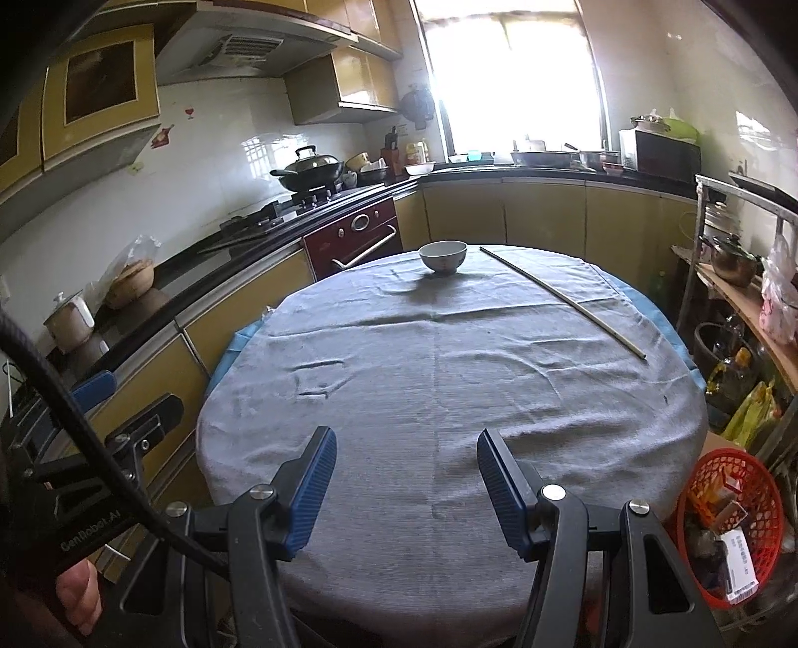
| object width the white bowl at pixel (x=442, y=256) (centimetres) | 10.1 |
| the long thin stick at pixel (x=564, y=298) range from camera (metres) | 0.514 |
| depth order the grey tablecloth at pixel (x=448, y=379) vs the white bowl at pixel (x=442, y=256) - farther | white bowl |
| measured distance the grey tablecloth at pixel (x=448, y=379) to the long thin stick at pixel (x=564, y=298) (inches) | 11.7 |
